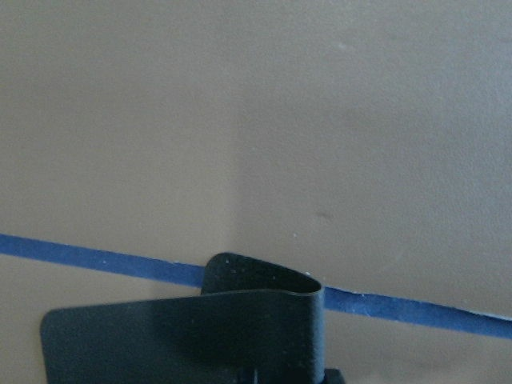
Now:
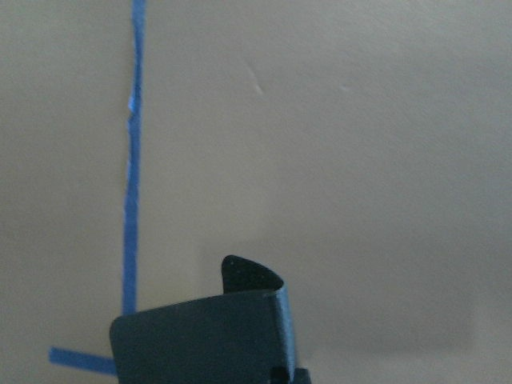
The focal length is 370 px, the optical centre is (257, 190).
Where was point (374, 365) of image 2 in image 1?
[139, 219]
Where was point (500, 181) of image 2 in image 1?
[270, 38]
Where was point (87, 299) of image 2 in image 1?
out of view
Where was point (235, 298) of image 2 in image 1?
moved
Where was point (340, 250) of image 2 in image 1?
[117, 104]
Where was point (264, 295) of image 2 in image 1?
moved
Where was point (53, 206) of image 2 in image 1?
out of view
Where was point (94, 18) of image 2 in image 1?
out of view
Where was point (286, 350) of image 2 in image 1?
moved
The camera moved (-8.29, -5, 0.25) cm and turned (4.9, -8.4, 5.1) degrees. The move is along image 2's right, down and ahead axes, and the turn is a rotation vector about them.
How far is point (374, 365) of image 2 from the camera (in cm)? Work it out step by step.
Match in image 1: (139, 219)
Lens distortion: small
Without the rotation = (139, 219) rotated by (-4.9, 8.4, -5.1) degrees = (200, 257)
Shift in x = 200 - 374 = -174 px
Pixels from centre = 200 - 257 = -57 px
Depth = (focal length · move right - pixels from centre · move ahead) / shift = (370 · (-8.29) - (-57) · 0.25) / (-174) = (-3067.3 - (-14.25)) / (-174) = -3053.05 / (-174) = 17.5 cm
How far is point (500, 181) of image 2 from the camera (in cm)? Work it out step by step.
Match in image 1: (270, 38)
Lens distortion: small
Without the rotation = (270, 38) rotated by (-4.9, 8.4, -5.1) degrees = (312, 69)
Shift in x = 312 - 500 = -188 px
Pixels from centre = 312 - 257 = 55 px
Depth = (focal length · move right - pixels from centre · move ahead) / shift = (370 · (-8.29) - 55 · 0.25) / (-188) = (-3067.3 - 13.75) / (-188) = -3081.05 / (-188) = 16.4 cm
